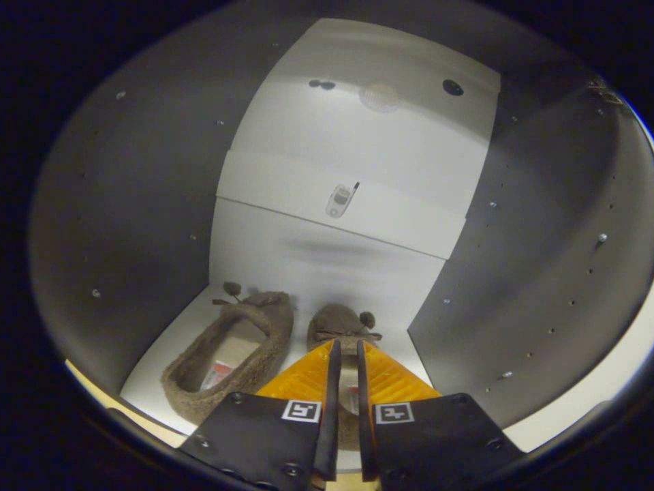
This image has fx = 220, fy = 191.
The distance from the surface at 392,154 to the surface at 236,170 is 20.8 cm.
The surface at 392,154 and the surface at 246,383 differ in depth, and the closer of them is the surface at 246,383.
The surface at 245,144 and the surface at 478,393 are 43.3 cm apart.
